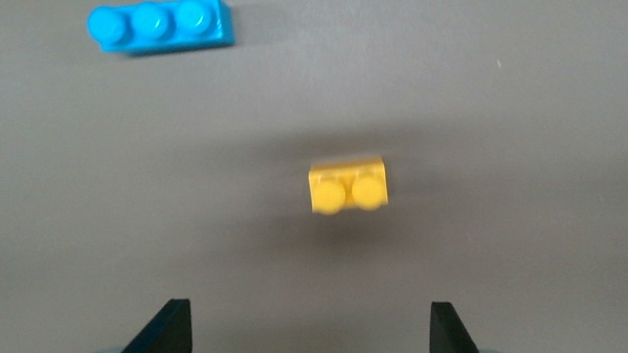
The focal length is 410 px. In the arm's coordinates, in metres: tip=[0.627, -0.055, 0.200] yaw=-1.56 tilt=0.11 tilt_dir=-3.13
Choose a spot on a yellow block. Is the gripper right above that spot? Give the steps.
Yellow block: pixel (342, 185)
Going straight down, the gripper lands at: (324, 194)
Error right in the picture ≈ 0.014 m
Error up in the picture ≈ 0.006 m
Picture right, in the arm's axes = (cos(yaw), sin(yaw)) = (cos(-1.56), sin(-1.56)) = (0.011, -1.000)
Picture up, in the arm's axes = (-sin(yaw), cos(yaw)) = (1.000, 0.011)
Move = error right * picture right + error up * picture up = 0.014 * (0.011, -1.000) + 0.006 * (1.000, 0.011) = (0.006, -0.014) m
Goal = tip + move = (0.627, -0.055) + (0.006, -0.014) = (0.633, -0.069) m
Distance to move = sqrt(0.006^2 + (-0.014)^2) = 0.015 m
Lined up (within 0.02 m)? 0.015 < 0.02, so yes
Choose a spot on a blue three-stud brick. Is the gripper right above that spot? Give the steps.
Blue three-stud brick: pixel (189, 23)
Going straight down, the gripper lands at: (324, 194)
Error right in the picture ≈ -0.094 m
Error up in the picture ≈ 0.131 m
Picture right, in the arm's axes = (cos(yaw), sin(yaw)) = (cos(-1.56), sin(-1.56)) = (0.011, -1.000)
Picture up, in the arm's axes = (-sin(yaw), cos(yaw)) = (1.000, 0.011)
Move = error right * picture right + error up * picture up = -0.094 * (0.011, -1.000) + 0.131 * (1.000, 0.011) = (0.130, 0.095) m
Goal = tip + move = (0.627, -0.055) + (0.130, 0.095) = (0.757, 0.040) m
Distance to move = sqrt(0.130^2 + 0.095^2) = 0.161 m
Lined up (within 0.02 m)? 0.161 >= 0.02, so no
